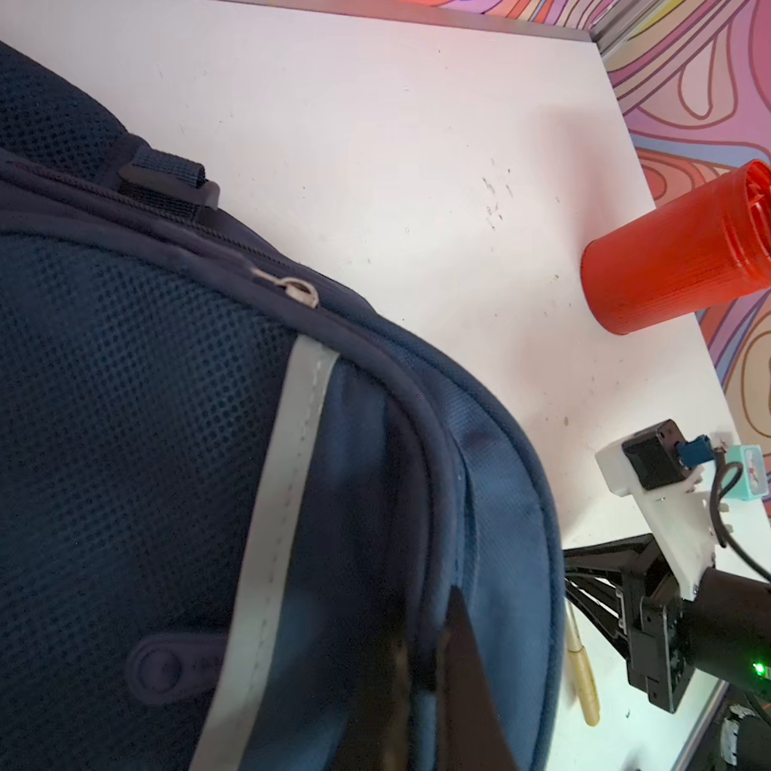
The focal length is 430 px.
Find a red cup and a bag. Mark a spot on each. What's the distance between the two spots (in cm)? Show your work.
Red cup: at (713, 247), depth ≈ 36.2 cm
Bag: at (169, 523), depth ≈ 9.1 cm
Offset across the image ≈ 33.8 cm
Depth offset = 36.2 - 9.1 = 27.1 cm
Straight-line distance = √(offset across the image² + depth offset²) = √(33.8² + 27.1²) = 43.3 cm
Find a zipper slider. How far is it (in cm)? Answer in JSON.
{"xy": [297, 287], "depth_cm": 10.2}
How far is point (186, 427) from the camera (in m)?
0.092
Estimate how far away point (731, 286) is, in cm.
37.3
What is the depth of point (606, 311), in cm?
46.2
